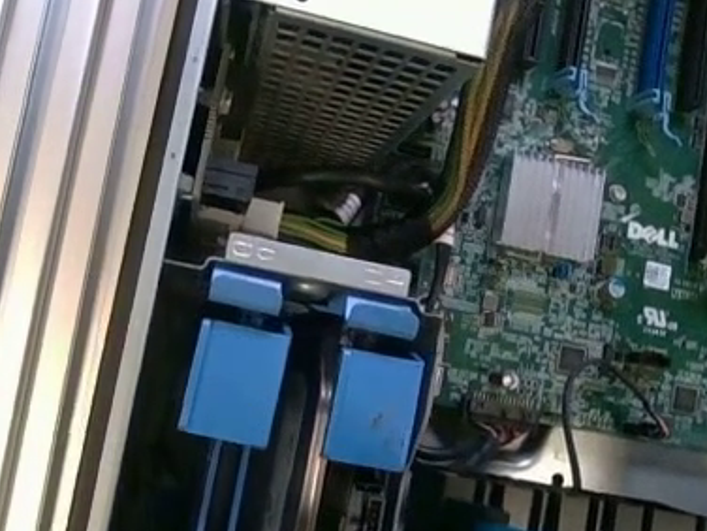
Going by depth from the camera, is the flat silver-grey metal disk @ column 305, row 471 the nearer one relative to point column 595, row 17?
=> Yes
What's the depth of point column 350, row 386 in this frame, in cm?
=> 17.1 cm
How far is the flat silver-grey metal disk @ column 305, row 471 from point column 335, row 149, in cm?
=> 12.9 cm
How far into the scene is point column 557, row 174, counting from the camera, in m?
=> 0.325 m
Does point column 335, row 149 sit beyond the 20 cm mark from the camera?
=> Yes
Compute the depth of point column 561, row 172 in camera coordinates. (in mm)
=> 325 mm
